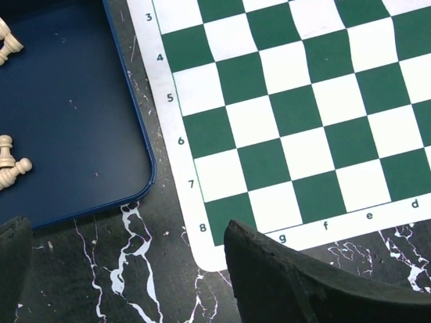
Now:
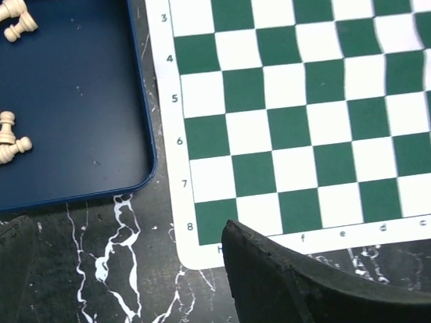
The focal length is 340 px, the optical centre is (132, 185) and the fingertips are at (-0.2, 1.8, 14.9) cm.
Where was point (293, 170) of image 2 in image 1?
[306, 155]
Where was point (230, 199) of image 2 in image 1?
[241, 193]
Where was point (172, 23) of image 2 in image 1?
[158, 21]
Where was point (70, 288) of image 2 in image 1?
[88, 304]
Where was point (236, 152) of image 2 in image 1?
[242, 144]
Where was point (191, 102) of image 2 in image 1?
[187, 99]
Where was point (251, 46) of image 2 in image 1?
[243, 31]
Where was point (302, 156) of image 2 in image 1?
[314, 138]
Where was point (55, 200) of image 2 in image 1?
[62, 218]
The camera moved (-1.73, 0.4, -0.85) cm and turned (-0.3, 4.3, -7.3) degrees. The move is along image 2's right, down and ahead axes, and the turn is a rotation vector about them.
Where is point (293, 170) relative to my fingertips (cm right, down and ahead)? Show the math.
In image 1: (306, 155)
Lens distortion: small
Without the rotation = (306, 155) rotated by (0.3, -4.3, 7.3) degrees = (277, 174)
Disparity in x = 277 - 293 = -16 px
Pixels from centre = 277 - 132 = 145 px
Depth = (focal length · move right - pixels from centre · move ahead) / disparity = (340 · (-1.73) - 145 · (-0.85)) / (-16) = (-588.2 - (-123.25)) / (-16) = -464.95 / (-16) = 29.1 cm
Right of the camera = (x - centre x) · depth / focal length = (293 - 132) · 29.1 / 340 = 13.8 cm
Down from the camera = (y - centre y) · depth / focal length = (170 - 185) · 29.1 / 340 = -1.3 cm
Offset = (right, down, depth) - fingertips = (13.8, -1.3, 29.1) - (-0.2, 1.8, 14.9) = (14.0, -3.1, 14.2) cm
Would the fingertips close on that exact spot? no
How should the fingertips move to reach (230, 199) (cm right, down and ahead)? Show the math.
In image 1: (241, 193)
Lens distortion: small
Without the rotation = (241, 193) rotated by (0.3, -4.3, 7.3) degrees = (212, 203)
Disparity in x = 212 - 230 = -18 px
Pixels from centre = 212 - 132 = 80 px
Depth = (focal length · move right - pixels from centre · move ahead) / disparity = (340 · (-1.73) - 80 · (-0.85)) / (-18) = (-588.2 - (-68)) / (-18) = -520.2 / (-18) = 28.9 cm
Right of the camera = (x - centre x) · depth / focal length = (230 - 132) · 28.9 / 340 = 8.3 cm
Down from the camera = (y - centre y) · depth / focal length = (199 - 185) · 28.9 / 340 = 1.2 cm
Offset = (right, down, depth) - fingertips = (8.3, 1.2, 28.9) - (-0.2, 1.8, 14.9) = (8.5, -0.6, 14.0) cm
Would the fingertips close on that exact spot? no
